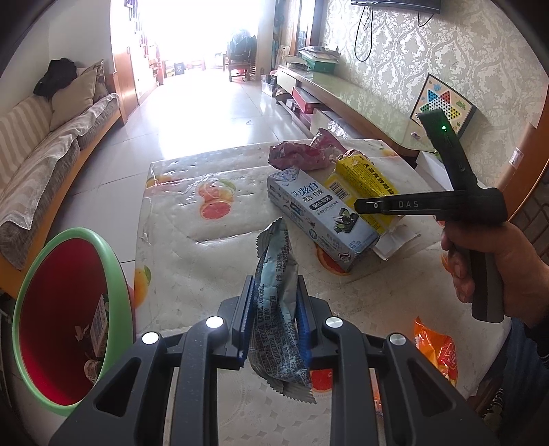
* **the surface at (x=375, y=340) or the surface at (x=237, y=83) nearer camera:** surface at (x=375, y=340)
* **measured depth of the surface at (x=124, y=179) (centimetres):** 97.2
* **camera depth of the surface at (x=348, y=87) (centimetres):** 104.3
